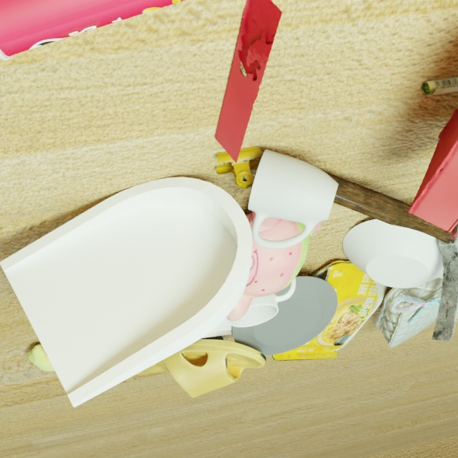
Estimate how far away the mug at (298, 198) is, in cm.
81.1
